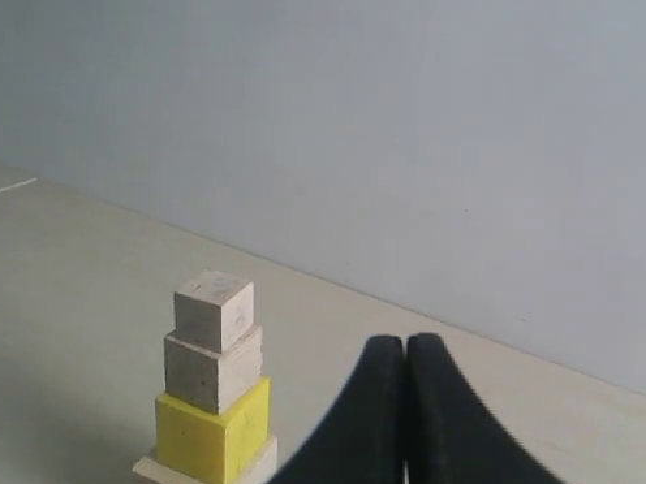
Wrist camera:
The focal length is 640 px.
The true width of the small wooden cube seen at (x=214, y=303) is fifty-four millimetres.
The small wooden cube seen at (x=214, y=303) and the yellow cube seen at (x=209, y=446) sit about one hundred fourteen millimetres from each other.
Looking through the camera, the yellow cube seen at (x=209, y=446) is about four hundred seventy-one millimetres away.
